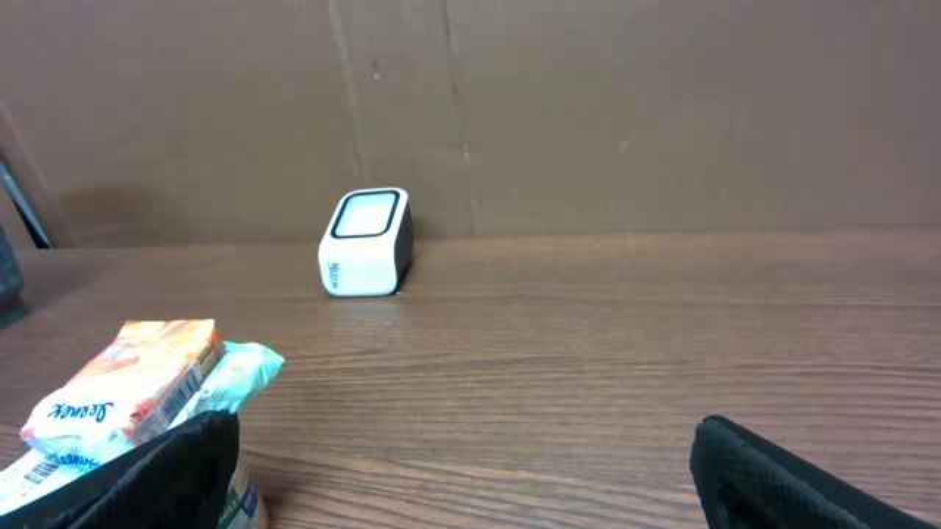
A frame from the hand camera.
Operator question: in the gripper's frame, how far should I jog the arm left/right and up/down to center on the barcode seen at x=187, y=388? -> 14 cm left and 8 cm down
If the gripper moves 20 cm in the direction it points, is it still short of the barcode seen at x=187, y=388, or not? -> no
